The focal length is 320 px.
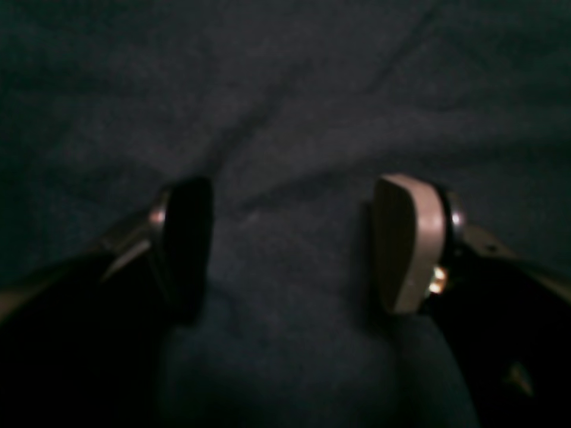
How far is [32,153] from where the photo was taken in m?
0.127

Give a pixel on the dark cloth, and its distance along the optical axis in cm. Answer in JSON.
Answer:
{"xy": [291, 107], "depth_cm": 13.2}

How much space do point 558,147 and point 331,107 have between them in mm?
98

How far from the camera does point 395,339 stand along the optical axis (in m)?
0.124

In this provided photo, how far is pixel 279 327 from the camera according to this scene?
0.122m

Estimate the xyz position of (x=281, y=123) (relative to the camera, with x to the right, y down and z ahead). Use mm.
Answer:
(-2, -37, 131)

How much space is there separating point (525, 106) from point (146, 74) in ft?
0.517

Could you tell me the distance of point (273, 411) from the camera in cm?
11.9

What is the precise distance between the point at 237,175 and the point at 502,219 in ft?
0.360

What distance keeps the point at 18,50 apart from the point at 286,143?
0.110 meters

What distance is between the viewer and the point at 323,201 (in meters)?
0.127

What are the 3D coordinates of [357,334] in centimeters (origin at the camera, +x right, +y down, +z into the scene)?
(2.8, 4.7, 12.3)

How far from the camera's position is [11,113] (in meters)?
0.127

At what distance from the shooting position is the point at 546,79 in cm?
13.5

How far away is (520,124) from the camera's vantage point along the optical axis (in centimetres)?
13.3
